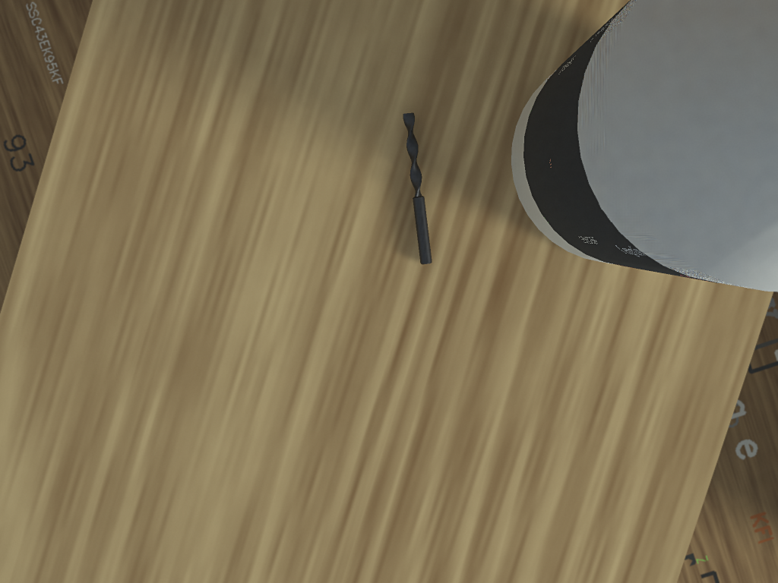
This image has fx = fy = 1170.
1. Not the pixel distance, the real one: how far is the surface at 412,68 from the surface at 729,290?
around 140mm
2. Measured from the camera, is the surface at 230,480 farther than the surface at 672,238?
yep
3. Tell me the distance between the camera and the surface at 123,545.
around 432mm
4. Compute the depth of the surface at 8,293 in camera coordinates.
around 426mm
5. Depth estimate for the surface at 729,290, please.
around 426mm
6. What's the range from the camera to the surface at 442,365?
around 428mm
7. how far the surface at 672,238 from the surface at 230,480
around 239mm
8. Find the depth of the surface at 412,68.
around 422mm
